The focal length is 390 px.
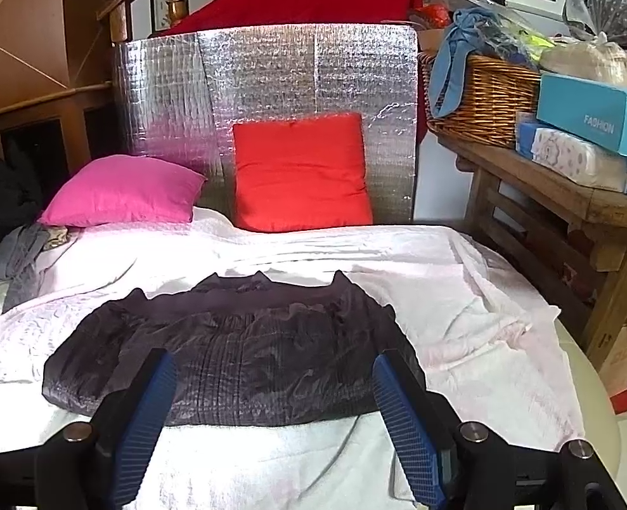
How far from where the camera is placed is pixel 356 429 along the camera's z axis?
44.4 cm

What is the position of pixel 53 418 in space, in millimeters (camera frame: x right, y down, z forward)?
(-357, 234, 419)

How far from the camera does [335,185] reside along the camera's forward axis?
1.110 meters

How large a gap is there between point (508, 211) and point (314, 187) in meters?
0.652

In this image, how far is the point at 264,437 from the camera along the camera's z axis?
0.439 m

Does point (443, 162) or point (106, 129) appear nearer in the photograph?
point (106, 129)

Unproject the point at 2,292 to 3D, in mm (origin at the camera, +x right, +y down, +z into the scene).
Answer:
(-692, 88, 661)

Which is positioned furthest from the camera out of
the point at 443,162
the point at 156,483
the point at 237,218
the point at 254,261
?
the point at 443,162

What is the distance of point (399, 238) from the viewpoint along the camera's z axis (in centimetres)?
96.9

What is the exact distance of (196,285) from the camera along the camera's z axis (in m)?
0.716

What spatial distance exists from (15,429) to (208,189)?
102.0 cm

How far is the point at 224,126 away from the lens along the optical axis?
119.8cm

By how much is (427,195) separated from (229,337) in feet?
3.369

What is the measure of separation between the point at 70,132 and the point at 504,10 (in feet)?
4.063

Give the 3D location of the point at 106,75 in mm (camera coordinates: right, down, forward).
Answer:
(-698, -622, 1095)

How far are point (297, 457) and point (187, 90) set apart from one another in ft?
3.680

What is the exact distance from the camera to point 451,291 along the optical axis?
0.734 metres

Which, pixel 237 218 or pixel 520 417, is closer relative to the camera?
pixel 520 417

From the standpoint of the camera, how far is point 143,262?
2.721ft

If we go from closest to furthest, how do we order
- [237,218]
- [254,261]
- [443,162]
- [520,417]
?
[520,417]
[254,261]
[237,218]
[443,162]

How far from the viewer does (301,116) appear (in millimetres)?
1198

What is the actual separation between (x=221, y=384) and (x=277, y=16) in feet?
3.537

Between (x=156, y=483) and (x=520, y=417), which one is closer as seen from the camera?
(x=156, y=483)
